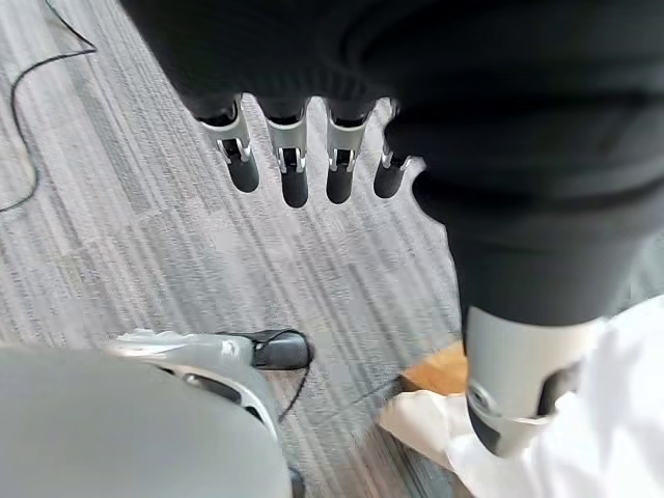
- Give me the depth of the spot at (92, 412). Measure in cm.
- 11.9 cm
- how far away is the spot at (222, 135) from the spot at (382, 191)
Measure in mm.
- 82 mm
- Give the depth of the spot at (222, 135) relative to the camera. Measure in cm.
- 13.4 cm
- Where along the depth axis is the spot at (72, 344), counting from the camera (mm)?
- 596 mm
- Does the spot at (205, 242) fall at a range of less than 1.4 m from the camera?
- Yes
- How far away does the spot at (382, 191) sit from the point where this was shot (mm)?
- 173 mm
